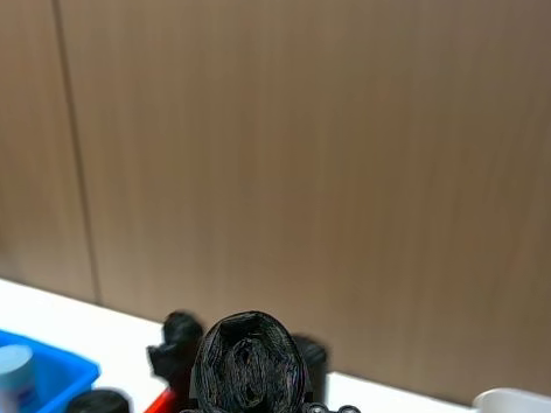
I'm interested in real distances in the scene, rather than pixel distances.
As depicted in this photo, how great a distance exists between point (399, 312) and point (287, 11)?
342 mm

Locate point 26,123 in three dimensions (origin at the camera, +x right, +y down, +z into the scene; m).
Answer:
(-0.362, -0.122, 0.646)

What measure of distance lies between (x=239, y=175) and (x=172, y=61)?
0.504ft

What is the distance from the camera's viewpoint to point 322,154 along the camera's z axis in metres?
0.501

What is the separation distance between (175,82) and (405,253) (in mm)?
325

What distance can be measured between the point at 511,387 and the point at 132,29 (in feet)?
1.919

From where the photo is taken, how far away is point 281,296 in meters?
0.573

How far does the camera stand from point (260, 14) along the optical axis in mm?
483

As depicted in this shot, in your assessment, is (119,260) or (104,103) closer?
(104,103)

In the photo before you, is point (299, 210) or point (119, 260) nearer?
point (299, 210)

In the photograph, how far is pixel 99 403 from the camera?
282 millimetres

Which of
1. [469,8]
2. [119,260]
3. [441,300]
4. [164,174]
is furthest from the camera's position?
[119,260]

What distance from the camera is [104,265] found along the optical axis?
673mm

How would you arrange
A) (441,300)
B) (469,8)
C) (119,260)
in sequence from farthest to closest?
(119,260) > (441,300) > (469,8)

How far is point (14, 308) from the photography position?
0.688 meters

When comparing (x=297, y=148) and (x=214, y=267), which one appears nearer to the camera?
(x=297, y=148)

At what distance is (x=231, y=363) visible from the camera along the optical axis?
5.51 inches

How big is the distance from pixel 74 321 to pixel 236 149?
1.228ft

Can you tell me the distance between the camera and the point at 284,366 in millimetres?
141

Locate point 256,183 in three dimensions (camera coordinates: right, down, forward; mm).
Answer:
(-23, -26, 540)

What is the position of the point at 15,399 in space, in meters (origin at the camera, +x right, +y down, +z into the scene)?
(-0.264, 0.196, 0.434)

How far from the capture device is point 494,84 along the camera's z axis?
1.393 feet

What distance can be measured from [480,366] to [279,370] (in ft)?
1.456
